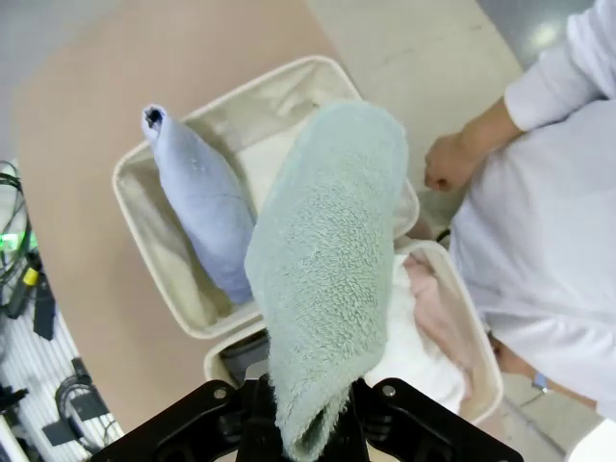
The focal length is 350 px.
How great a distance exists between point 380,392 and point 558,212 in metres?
0.345

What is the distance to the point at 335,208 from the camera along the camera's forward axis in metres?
0.120

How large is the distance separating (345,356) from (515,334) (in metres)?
0.418

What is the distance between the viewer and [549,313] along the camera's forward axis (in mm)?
343

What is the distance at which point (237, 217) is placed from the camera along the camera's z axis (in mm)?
388

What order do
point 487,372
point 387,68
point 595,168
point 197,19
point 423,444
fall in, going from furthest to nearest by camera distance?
point 387,68 > point 197,19 > point 487,372 > point 595,168 > point 423,444

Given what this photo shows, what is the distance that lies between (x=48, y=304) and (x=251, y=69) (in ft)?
2.170

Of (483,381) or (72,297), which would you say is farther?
(72,297)

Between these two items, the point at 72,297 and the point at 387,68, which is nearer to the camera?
the point at 72,297

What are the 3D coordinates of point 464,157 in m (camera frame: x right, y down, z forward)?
(0.236, -0.124, 0.484)

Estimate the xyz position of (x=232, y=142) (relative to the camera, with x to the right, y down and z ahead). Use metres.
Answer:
(-0.099, -0.127, 0.442)

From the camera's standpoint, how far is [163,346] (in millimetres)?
479

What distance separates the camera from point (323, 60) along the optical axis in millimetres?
352

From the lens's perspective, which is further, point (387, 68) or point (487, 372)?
point (387, 68)

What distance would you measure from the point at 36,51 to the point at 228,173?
177.0 cm

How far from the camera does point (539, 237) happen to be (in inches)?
13.50

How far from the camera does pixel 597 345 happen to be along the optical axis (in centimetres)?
27.8

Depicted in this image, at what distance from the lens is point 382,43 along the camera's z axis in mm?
1308

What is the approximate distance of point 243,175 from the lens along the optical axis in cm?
46.7

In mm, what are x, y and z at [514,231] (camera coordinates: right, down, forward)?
(258, -10, 386)

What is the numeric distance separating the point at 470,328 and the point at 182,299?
0.319 metres

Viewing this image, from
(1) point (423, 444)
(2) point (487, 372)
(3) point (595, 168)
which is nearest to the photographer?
(1) point (423, 444)

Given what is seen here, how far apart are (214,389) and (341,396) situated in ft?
0.129
